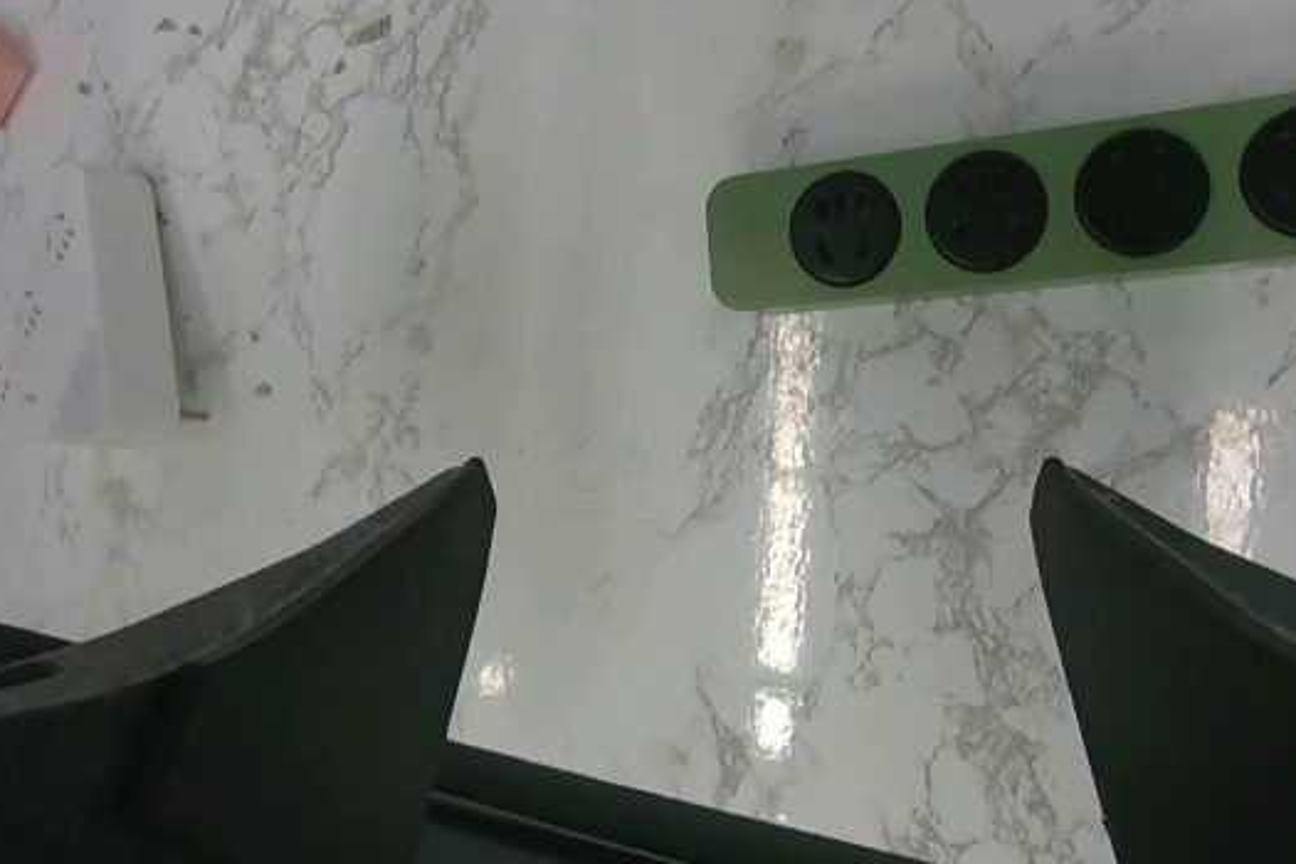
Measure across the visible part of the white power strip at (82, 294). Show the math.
Real span ≈ 12.4 cm
Opposite edges: (82, 169), (82, 443)
Span in the image = 443 − 169 = 274 px
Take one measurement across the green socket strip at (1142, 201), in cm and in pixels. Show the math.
Real span ≈ 4.5 cm
Opposite edges: (1130, 119), (1153, 273)
Span in the image = √((1153 − 1130)² + (273 − 119)²) = 156 px
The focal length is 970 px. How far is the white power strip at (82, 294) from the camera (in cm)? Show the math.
Distance = focal length × real span / span in the image = 970 × 12.4 / 274 = 43.9 cm
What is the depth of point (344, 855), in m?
0.099
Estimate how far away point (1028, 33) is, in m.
0.316
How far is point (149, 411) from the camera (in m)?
0.416
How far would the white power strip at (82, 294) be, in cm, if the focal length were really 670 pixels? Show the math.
Distance = focal length × real span / span in the image = 670 × 12.4 / 274 = 30.3 cm
